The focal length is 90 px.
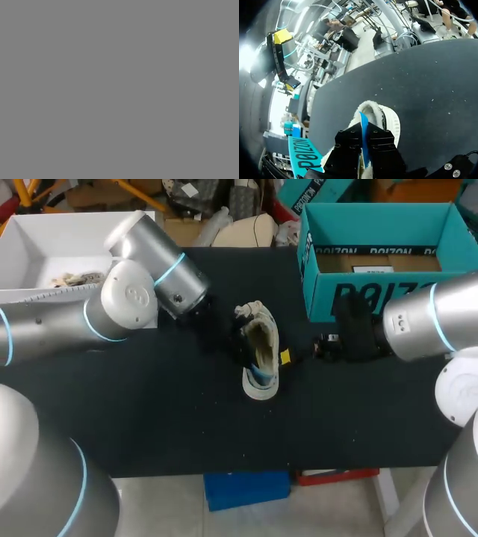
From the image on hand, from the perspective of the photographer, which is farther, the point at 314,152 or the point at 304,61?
the point at 304,61

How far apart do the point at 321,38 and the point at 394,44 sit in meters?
1.990

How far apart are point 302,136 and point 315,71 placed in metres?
3.115

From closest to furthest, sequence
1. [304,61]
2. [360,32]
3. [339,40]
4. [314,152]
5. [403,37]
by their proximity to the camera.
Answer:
1. [314,152]
2. [403,37]
3. [339,40]
4. [360,32]
5. [304,61]

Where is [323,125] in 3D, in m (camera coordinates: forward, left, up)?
(0.327, 0.157, -0.154)

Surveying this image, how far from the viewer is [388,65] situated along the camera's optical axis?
0.623 feet

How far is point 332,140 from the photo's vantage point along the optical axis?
24.9 cm

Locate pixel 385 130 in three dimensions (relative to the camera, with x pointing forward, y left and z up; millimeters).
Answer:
(91, -33, -51)

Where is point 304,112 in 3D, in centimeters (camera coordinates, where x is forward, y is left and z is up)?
(95.1, 73.8, -28.9)

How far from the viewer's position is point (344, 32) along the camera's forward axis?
5.729ft

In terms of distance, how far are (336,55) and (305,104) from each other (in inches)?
52.14

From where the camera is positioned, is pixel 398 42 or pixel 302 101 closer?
pixel 398 42

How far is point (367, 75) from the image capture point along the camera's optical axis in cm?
23.1

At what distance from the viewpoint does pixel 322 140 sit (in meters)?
0.303

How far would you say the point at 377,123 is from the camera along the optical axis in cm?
10.7

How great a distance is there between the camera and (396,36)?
3.516 ft

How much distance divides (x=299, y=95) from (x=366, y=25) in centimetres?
297.7

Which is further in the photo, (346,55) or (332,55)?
(346,55)

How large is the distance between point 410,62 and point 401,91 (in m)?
0.067

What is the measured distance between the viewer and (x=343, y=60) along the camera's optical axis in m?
1.874

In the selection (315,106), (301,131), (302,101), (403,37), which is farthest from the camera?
(302,101)

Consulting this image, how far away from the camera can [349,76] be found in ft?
0.976

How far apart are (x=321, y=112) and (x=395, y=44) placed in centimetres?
87.2
